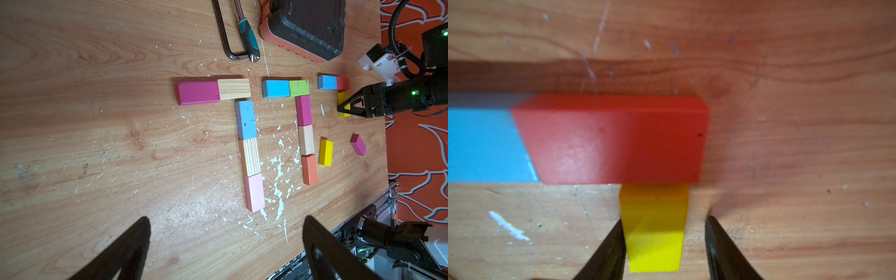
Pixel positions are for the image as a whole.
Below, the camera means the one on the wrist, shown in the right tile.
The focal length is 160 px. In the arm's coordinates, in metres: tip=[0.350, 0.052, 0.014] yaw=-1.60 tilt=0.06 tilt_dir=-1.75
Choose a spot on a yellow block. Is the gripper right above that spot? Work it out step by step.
Yellow block: at (654, 232)
Where the gripper would land: (668, 226)
Offset right in the picture ≈ -0.007 m
Offset up in the picture ≈ 0.015 m (as if seen from straight overhead; perspective puts the point's pixel below the landing spot)
Picture right, in the arm's axes = (cos(yaw), sin(yaw)) = (cos(-1.60), sin(-1.60)) = (-0.029, -1.000)
Picture up, in the arm's axes = (-sin(yaw), cos(yaw)) = (1.000, -0.029)
Move = offset right × picture right + offset up × picture up = -0.007 × (-0.029, -1.000) + 0.015 × (1.000, -0.029) = (0.015, 0.007) m
Goal = tip + move = (0.350, 0.052) + (0.015, 0.007) = (0.365, 0.059) m
Distance to move = √(0.015² + 0.007²) = 0.017 m
Lined up (within 0.02 m)? 0.017 < 0.02, so yes
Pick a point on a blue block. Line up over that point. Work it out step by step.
Blue block: at (484, 146)
Where the gripper would land: (668, 226)
Offset right in the picture ≈ -0.062 m
Offset up in the picture ≈ 0.062 m
Picture right, in the arm's axes = (cos(yaw), sin(yaw)) = (cos(-1.60), sin(-1.60)) = (-0.029, -1.000)
Picture up, in the arm's axes = (-sin(yaw), cos(yaw)) = (1.000, -0.029)
Move = offset right × picture right + offset up × picture up = -0.062 × (-0.029, -1.000) + 0.062 × (1.000, -0.029) = (0.064, 0.060) m
Goal = tip + move = (0.350, 0.052) + (0.064, 0.060) = (0.414, 0.112) m
Distance to move = √(0.064² + 0.060²) = 0.088 m
Lined up already (within 0.02 m)? 0.088 ≥ 0.02, so no
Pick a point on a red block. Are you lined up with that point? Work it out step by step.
Red block: at (617, 140)
Where the gripper would land: (668, 226)
Offset right in the picture ≈ -0.019 m
Offset up in the picture ≈ 0.063 m
Picture right, in the arm's axes = (cos(yaw), sin(yaw)) = (cos(-1.60), sin(-1.60)) = (-0.029, -1.000)
Picture up, in the arm's axes = (-sin(yaw), cos(yaw)) = (1.000, -0.029)
Move = offset right × picture right + offset up × picture up = -0.019 × (-0.029, -1.000) + 0.063 × (1.000, -0.029) = (0.064, 0.017) m
Goal = tip + move = (0.350, 0.052) + (0.064, 0.017) = (0.414, 0.069) m
Distance to move = √(0.064² + 0.017²) = 0.066 m
Lined up (within 0.02 m)? 0.066 ≥ 0.02, so no
